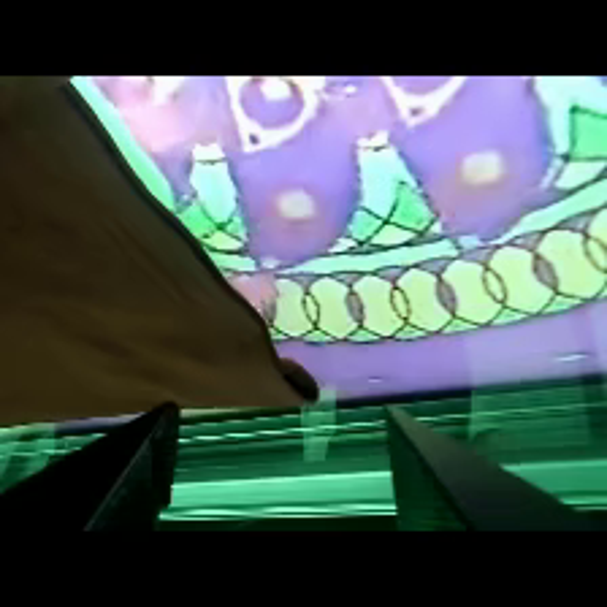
- More than 6 inches between the camera and the point at (245, 215)? Answer yes or no.
= yes
- Can you tell how far the point at (380, 174) is from the camera, in inches? Leave out the unit.
= 7.0
- Please tell me whether the point at (161, 302) or the point at (321, 207) is farther from the camera.
= point at (161, 302)
- From where this photo was taken, how far away is the point at (112, 158), in inches? Leave out the unit.
= 7.3
- Out of the point at (142, 245) and the point at (513, 478), which is closer in?
= point at (513, 478)
